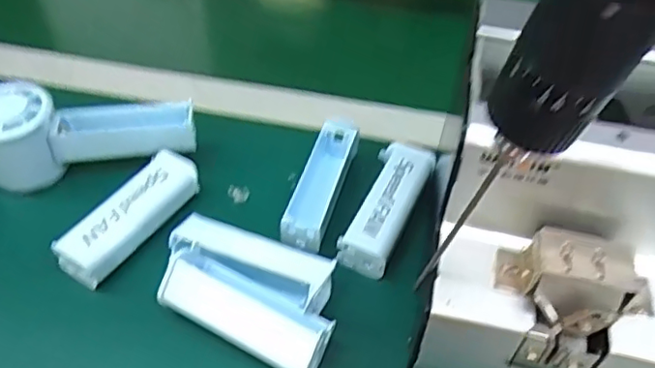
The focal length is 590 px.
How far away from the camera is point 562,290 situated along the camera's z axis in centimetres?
28.1

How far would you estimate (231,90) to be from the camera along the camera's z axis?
956 mm

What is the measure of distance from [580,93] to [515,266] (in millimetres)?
137

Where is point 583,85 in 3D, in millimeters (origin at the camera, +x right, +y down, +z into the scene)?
(77, -29, 179)

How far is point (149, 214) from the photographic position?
1.302 ft

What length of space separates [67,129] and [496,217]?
0.300 m

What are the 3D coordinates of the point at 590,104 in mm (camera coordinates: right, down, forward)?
(81, -25, 184)

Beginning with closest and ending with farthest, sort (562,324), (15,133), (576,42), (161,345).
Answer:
(576,42), (562,324), (161,345), (15,133)

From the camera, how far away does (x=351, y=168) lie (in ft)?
1.475

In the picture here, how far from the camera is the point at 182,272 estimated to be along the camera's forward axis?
1.157 feet

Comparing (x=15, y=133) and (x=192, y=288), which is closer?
(x=192, y=288)

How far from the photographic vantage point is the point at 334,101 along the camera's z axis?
1.010 metres

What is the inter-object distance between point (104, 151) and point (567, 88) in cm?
35.6

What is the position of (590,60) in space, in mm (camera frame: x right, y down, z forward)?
(77, -36, 175)

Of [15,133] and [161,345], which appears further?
[15,133]

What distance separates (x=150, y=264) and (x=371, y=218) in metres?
0.149

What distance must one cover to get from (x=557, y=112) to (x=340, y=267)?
0.226 metres

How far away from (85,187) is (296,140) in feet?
0.538

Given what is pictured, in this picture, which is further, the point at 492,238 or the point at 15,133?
the point at 15,133

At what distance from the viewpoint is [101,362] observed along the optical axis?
349 millimetres

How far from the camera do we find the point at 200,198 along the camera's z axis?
42.7cm

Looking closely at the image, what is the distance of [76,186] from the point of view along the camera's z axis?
44.6 centimetres

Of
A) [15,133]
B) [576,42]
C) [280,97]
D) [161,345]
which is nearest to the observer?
[576,42]
